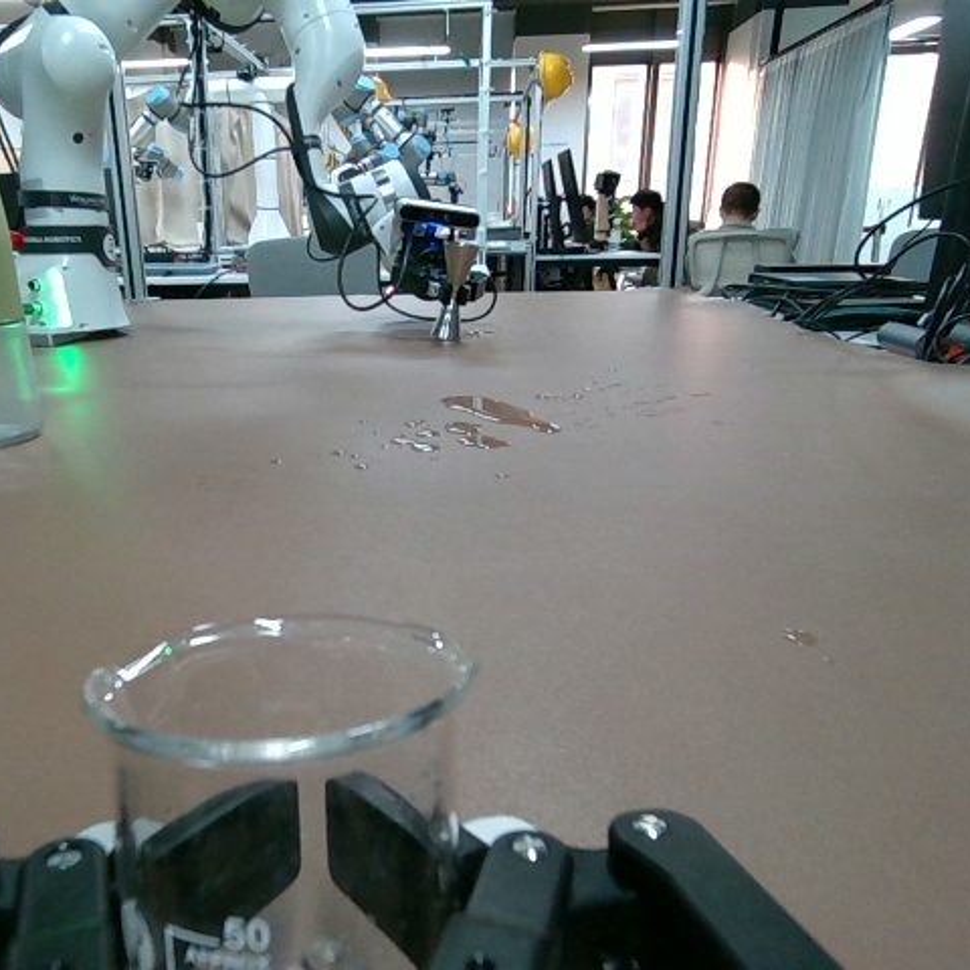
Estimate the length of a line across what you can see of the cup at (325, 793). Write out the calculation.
Actual size ≈ 4.5 cm
Endpoints: (118, 793), (451, 793)
Size in the image = 451 - 118 = 333 px
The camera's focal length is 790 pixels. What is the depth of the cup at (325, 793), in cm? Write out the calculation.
Distance = focal length * actual size / size in the image = 790 * 4.5 / 333 = 10.7 cm
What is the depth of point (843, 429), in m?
0.54
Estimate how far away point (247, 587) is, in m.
0.33
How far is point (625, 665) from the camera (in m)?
0.26
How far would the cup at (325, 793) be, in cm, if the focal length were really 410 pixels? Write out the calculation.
Distance = focal length * actual size / size in the image = 410 * 4.5 / 333 = 5.5 cm
